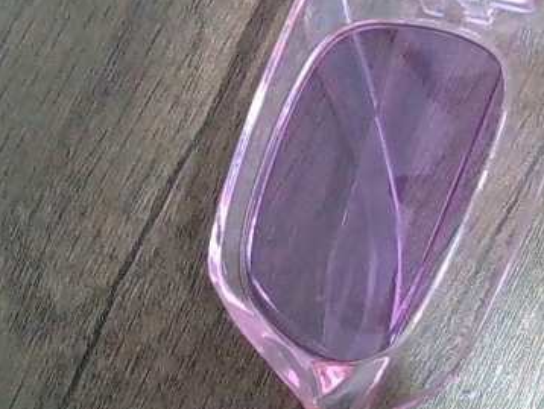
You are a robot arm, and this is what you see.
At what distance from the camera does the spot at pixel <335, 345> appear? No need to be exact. 97 mm.
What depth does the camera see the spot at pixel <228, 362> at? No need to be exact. 113 mm.
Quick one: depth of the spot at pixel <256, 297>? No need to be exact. 98 mm.
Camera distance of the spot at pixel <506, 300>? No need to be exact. 111 mm.
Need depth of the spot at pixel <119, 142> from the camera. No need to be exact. 114 mm.
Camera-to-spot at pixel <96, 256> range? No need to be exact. 115 mm.
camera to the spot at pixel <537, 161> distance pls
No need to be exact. 110 mm.
